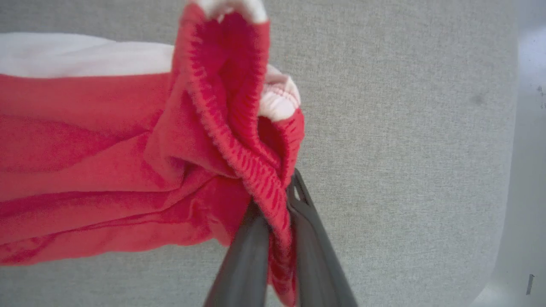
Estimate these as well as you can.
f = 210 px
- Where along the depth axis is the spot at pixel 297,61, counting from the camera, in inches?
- 5.6 inches.
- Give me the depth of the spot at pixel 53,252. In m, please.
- 0.124 metres.
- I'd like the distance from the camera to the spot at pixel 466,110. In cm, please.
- 17.2 centimetres.
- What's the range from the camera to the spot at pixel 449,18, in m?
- 0.169 metres.
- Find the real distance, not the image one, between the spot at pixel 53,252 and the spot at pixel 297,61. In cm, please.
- 19.8 centimetres.
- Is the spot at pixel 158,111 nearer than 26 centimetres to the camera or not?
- Yep.
